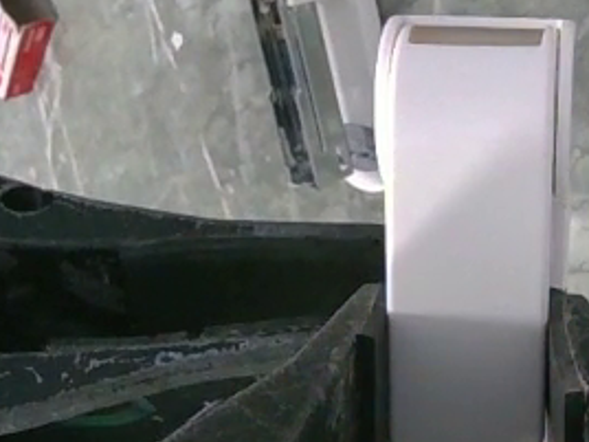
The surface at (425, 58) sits 5.0 inches from the camera.
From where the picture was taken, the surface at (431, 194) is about 5.0 inches away.
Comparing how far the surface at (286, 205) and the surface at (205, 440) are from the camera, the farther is the surface at (286, 205).
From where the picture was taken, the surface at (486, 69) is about 4.9 inches away.
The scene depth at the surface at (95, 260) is 7.5 inches.
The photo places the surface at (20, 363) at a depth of 6.7 inches.
